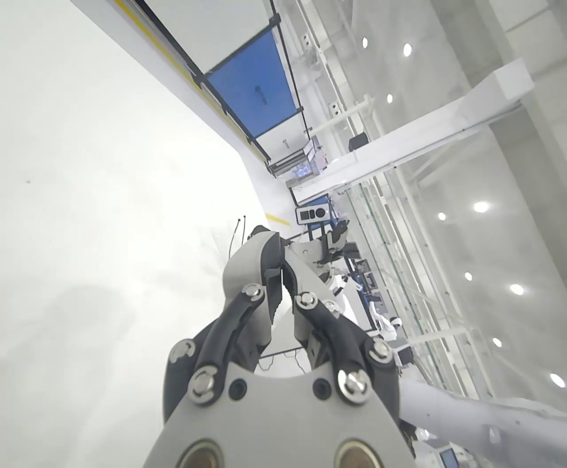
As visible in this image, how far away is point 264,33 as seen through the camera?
5.860 feet

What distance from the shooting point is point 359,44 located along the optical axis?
4.176 metres

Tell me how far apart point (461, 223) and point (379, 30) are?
12.561 ft

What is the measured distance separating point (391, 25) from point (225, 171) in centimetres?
498.1

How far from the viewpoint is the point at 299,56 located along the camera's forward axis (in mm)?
4301

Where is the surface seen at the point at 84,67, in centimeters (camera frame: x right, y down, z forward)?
(-25.1, -23.2, 24.4)

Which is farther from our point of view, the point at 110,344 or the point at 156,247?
the point at 156,247

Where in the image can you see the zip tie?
[234, 234]

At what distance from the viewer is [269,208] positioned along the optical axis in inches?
108.82

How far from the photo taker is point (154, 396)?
7.57 inches

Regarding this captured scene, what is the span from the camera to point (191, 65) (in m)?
1.828

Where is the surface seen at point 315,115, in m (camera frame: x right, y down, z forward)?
(0.826, -2.978, 4.502)

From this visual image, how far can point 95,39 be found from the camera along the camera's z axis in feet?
0.892

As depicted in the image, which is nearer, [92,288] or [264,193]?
[92,288]

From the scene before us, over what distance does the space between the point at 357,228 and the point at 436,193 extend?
1.733 metres

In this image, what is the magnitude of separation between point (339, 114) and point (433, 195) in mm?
2588

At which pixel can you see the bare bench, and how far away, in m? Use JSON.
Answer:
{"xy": [88, 177], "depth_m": 0.210}

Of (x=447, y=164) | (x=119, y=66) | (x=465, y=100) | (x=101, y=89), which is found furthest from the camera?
(x=447, y=164)

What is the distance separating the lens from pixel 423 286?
4.638 meters
